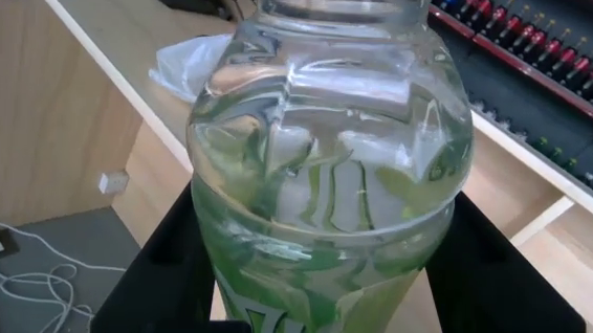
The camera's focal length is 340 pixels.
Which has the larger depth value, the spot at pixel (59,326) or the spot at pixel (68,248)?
The spot at pixel (68,248)
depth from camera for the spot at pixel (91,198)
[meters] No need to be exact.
Approx. 1.30 m
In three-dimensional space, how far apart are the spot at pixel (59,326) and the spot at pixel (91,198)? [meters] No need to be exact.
Approx. 0.46 m
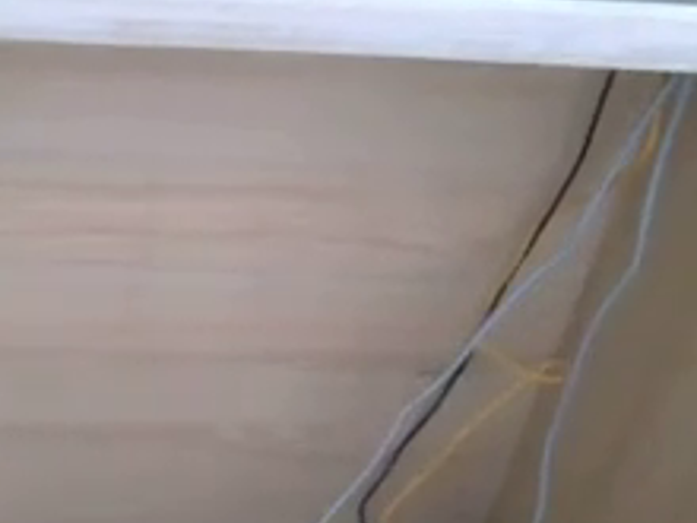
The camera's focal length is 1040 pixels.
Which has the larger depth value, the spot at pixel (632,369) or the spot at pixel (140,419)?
The spot at pixel (140,419)
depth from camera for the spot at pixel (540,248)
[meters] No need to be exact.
Approx. 0.97 m
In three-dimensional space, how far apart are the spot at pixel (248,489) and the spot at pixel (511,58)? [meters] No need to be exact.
Approx. 0.97 m
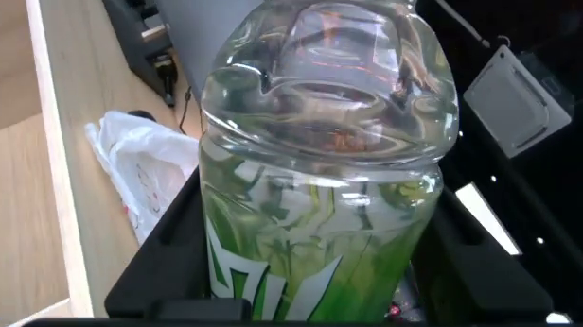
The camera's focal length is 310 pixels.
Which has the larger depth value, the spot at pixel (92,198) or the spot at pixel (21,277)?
The spot at pixel (21,277)
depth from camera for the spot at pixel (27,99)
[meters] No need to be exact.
Approx. 0.93 m
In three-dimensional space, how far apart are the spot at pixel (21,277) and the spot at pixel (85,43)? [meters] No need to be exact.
Approx. 0.71 m
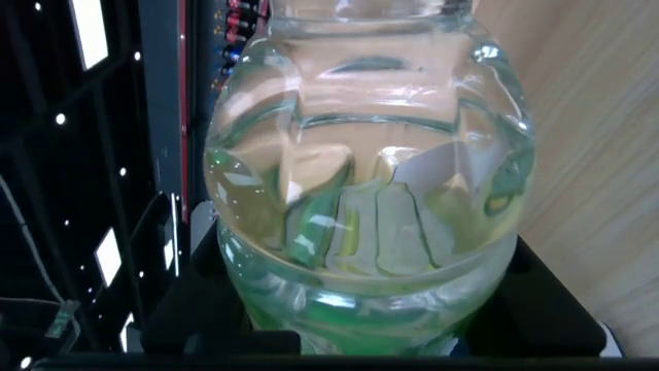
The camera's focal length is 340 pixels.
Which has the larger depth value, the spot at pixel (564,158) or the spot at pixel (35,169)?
The spot at pixel (35,169)
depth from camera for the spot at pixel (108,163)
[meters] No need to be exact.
Approx. 3.07 m
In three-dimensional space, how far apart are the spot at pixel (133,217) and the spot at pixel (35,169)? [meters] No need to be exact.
Approx. 1.24 m
